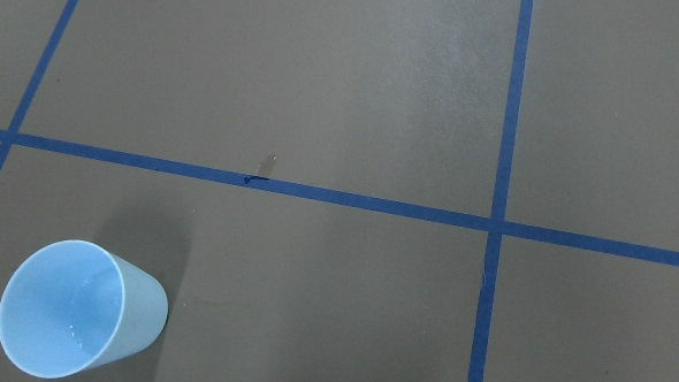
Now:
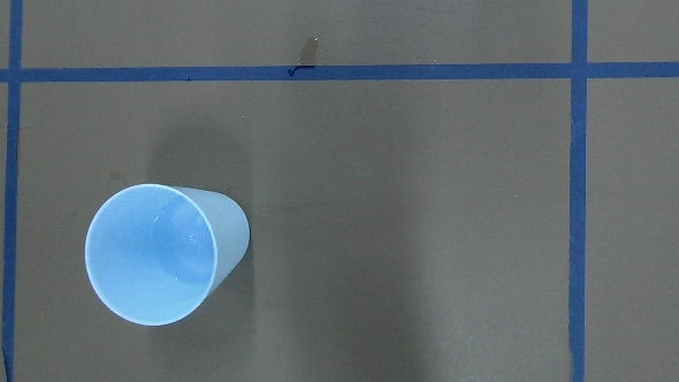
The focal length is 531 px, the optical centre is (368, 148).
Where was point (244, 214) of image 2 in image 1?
[166, 300]
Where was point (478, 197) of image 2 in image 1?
[387, 326]
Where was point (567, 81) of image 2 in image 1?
[485, 233]
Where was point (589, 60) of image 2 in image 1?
[506, 218]
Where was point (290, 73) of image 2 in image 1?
[246, 180]
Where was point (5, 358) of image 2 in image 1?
out of view
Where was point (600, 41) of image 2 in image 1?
[517, 205]
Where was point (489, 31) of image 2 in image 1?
[423, 178]
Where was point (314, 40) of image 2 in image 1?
[273, 157]
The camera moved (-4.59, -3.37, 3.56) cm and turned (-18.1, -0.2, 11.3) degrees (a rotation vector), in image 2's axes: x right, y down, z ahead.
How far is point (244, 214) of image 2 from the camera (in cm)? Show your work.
Same point in image 1: (166, 300)
Lens distortion: small
With the camera's turn undone = (166, 300) rotated by (18.1, 0.2, -11.3) degrees = (194, 164)
Shift in x = 194 − 244 = -50 px
Pixels from centre = 194 − 368 = -174 px
Depth = (focal length × move right − pixels from centre × move ahead) ÷ shift = (531 × (-4.59) − (-174) × 3.56) ÷ (-50) = (-2437.29 − (-619.44)) ÷ (-50) = -1817.85 ÷ (-50) = 36.4 cm
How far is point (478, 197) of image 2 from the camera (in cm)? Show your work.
Same point in image 1: (387, 326)
Lens distortion: small
With the camera's turn undone = (387, 326) rotated by (18.1, 0.2, -11.3) degrees = (405, 146)
Shift in x = 405 − 478 = -73 px
Pixels from centre = 405 − 368 = 37 px
Depth = (focal length × move right − pixels from centre × move ahead) ÷ shift = (531 × (-4.59) − 37 × 3.56) ÷ (-73) = (-2437.29 − 131.72) ÷ (-73) = -2569.01 ÷ (-73) = 35.2 cm
